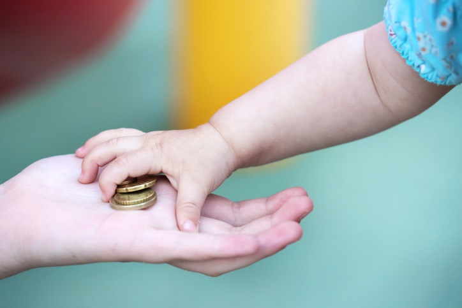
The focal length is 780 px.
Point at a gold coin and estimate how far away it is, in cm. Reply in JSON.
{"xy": [134, 205], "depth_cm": 39.6}
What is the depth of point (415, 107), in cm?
44.1
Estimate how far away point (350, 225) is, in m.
0.58
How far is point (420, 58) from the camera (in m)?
0.40
